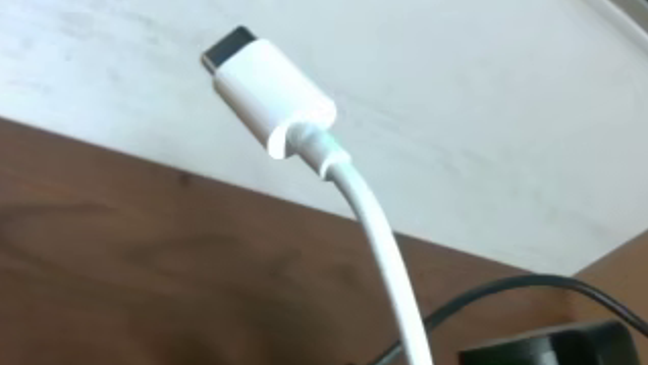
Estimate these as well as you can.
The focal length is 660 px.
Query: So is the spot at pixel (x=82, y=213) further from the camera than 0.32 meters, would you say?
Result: yep
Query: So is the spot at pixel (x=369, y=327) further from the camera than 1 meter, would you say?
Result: nope
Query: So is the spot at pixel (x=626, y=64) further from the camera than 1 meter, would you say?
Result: nope
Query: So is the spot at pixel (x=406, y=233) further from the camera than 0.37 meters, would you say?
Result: yep
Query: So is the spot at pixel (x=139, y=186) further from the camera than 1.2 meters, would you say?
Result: nope
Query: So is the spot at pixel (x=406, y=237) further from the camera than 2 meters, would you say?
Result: nope
